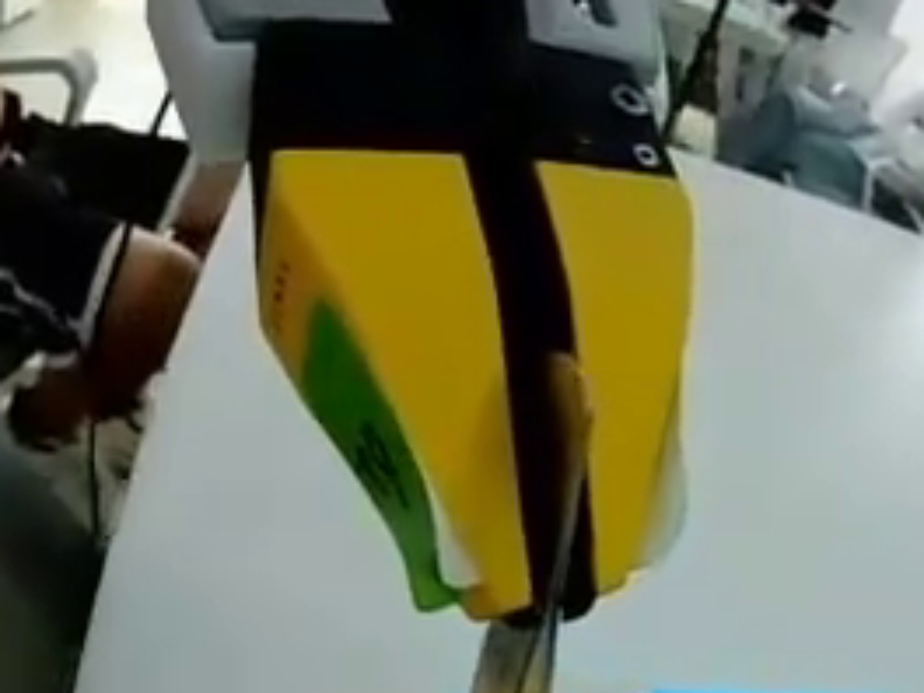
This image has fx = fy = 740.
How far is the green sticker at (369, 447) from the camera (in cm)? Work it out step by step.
Real span ≈ 3.0 cm
Endpoints: (308, 330), (451, 602)
Apparent span = √((451 - 308)² + (602 - 330)²) = 307 px
Depth = focal length · real span / apparent span = 740 · 3.0 / 307 = 7.2 cm
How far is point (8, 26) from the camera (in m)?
2.388
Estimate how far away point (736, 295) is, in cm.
55.5
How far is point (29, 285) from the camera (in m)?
0.625
